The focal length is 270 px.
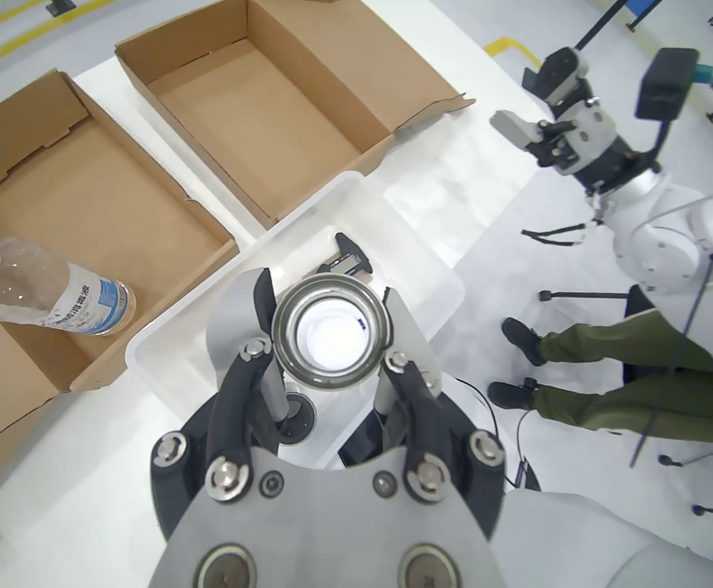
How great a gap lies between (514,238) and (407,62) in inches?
49.10

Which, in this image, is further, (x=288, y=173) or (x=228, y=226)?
(x=288, y=173)

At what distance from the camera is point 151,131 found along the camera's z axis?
0.356 meters

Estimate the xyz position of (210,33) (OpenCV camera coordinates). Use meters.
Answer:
(-0.191, -0.397, 0.370)

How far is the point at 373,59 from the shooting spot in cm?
42.4

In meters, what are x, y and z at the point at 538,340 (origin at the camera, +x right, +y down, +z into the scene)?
(0.929, 0.199, 1.194)

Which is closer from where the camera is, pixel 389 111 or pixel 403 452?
pixel 403 452

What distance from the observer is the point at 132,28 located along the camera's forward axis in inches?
48.72

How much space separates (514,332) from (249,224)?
4.300ft

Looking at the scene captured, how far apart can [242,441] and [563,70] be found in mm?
458

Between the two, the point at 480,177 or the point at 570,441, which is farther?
the point at 570,441

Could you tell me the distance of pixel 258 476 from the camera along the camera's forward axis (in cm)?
6.0

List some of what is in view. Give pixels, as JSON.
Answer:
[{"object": "clear bin", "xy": [428, 268]}, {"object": "smooth metal ring", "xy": [327, 385]}]

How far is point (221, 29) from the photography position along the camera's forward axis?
377 mm

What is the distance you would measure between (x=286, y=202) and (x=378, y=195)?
14.3cm

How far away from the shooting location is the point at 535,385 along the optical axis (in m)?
1.171

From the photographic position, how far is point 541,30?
6.787 feet

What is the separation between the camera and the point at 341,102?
38.3 centimetres
